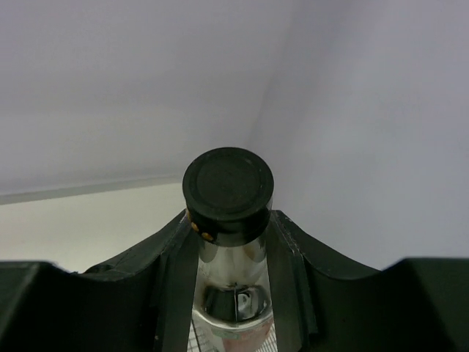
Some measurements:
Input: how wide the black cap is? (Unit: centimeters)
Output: About 3.0 cm.
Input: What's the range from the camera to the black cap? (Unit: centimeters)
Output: About 10.5 cm.
